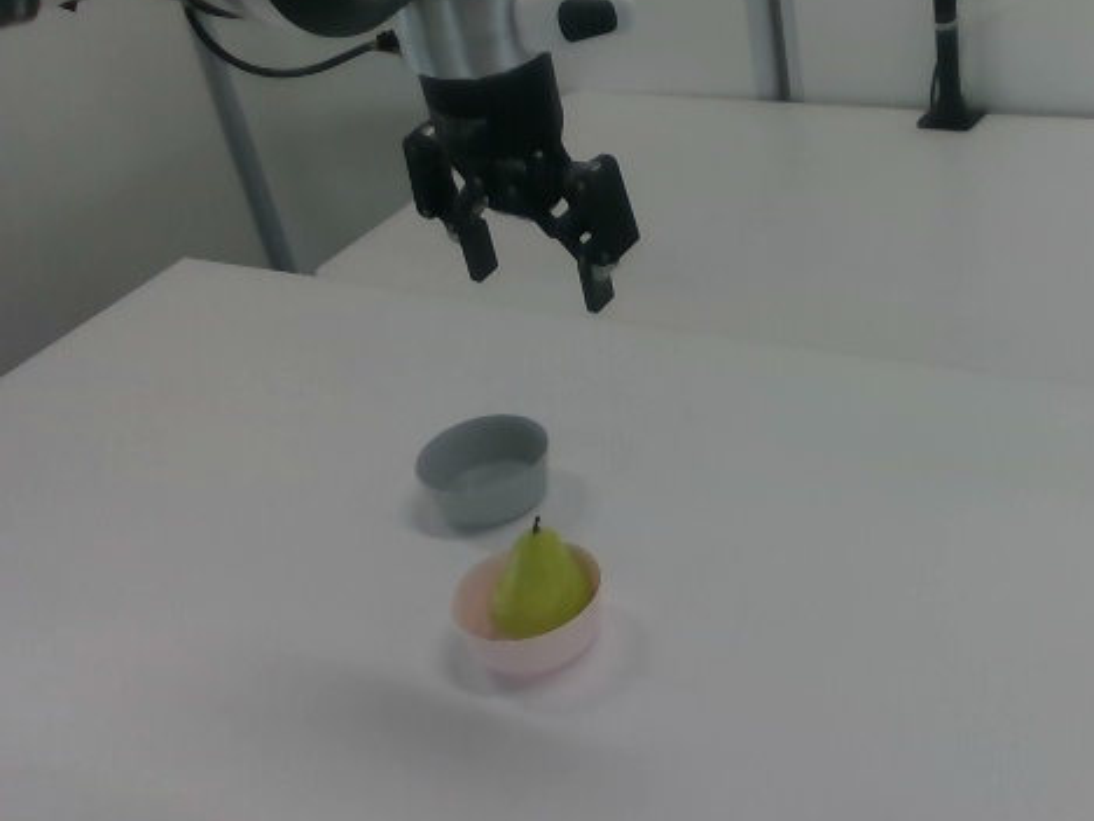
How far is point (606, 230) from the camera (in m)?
0.827
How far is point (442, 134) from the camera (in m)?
0.807
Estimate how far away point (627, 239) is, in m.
0.846
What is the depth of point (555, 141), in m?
0.821
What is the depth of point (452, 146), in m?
0.808
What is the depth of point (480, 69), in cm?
76.2
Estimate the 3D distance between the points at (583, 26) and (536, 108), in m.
0.055
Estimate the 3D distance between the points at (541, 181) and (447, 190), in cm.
10.6
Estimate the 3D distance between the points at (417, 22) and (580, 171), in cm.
12.2
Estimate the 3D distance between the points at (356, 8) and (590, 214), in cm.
19.7
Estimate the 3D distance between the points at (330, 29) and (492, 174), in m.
0.183
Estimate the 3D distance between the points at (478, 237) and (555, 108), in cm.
12.8
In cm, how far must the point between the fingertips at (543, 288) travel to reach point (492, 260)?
4.5
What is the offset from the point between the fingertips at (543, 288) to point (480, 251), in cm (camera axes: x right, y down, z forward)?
-4.1, -2.5, 0.6
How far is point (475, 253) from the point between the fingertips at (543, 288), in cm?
4.9
